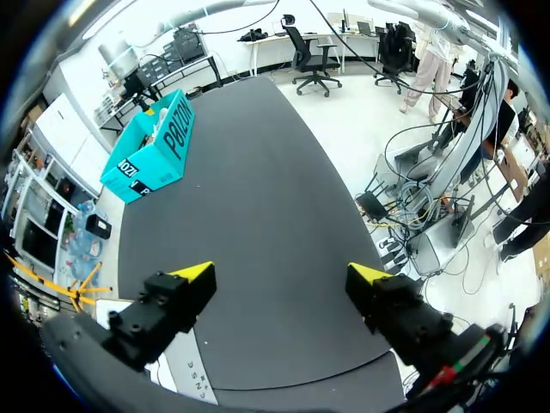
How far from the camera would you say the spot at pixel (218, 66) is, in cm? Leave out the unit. 238.1
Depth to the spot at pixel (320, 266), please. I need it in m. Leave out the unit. 0.320
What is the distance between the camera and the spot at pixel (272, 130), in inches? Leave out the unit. 20.9
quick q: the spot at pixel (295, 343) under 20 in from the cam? yes
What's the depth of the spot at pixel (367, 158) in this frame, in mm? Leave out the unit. 1363
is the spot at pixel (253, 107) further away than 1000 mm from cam no
